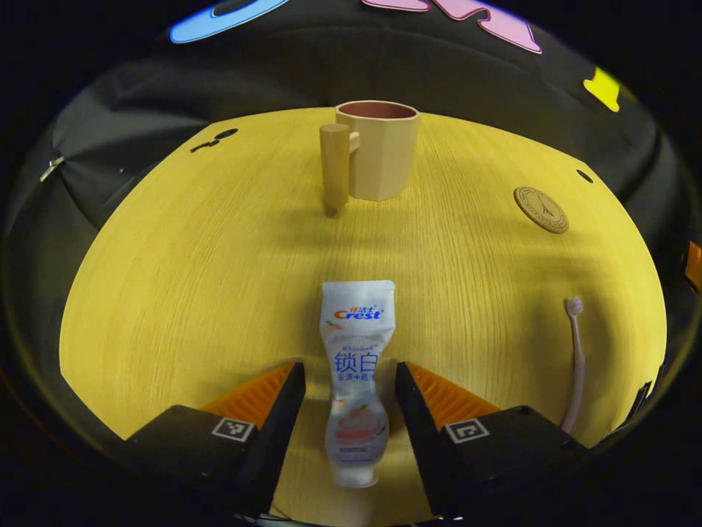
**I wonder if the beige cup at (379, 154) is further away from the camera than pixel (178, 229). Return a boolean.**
false

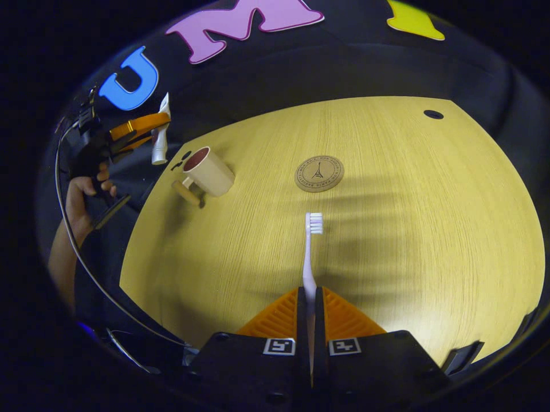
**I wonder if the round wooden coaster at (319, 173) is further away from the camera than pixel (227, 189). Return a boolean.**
false

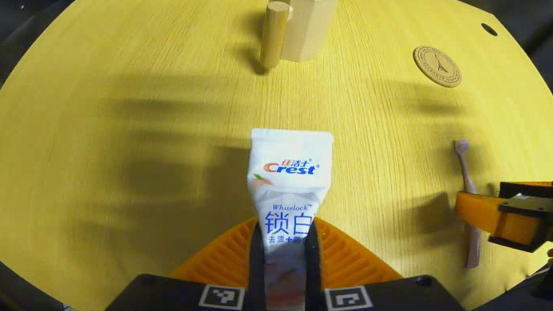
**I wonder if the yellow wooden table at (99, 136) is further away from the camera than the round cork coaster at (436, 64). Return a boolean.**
false

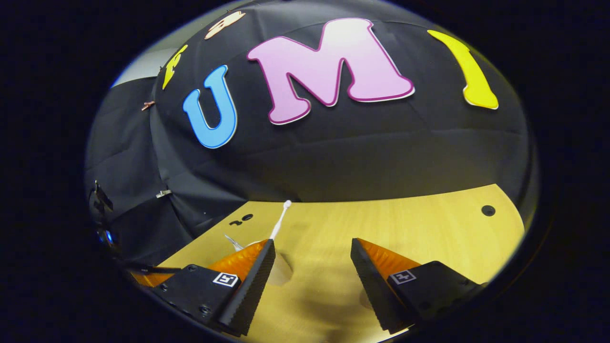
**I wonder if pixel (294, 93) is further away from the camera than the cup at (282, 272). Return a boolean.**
true

